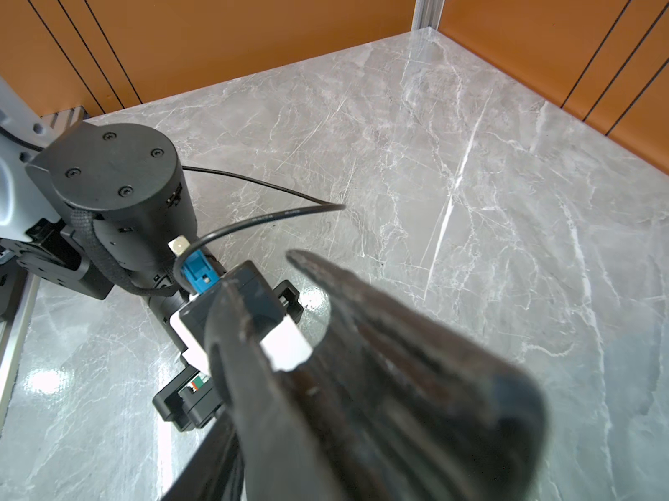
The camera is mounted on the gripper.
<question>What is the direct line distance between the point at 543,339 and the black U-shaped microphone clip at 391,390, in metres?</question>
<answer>About 0.175 metres.</answer>
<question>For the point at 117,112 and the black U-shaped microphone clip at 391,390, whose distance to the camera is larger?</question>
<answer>the point at 117,112</answer>
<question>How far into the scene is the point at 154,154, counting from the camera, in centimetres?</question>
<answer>13.7 centimetres from the camera.</answer>
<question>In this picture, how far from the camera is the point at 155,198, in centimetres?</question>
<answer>It's roughly 12.9 centimetres from the lens.</answer>
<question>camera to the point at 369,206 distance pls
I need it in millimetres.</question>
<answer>It's roughly 338 millimetres from the lens.</answer>
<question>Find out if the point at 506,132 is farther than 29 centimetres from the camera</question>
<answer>yes</answer>
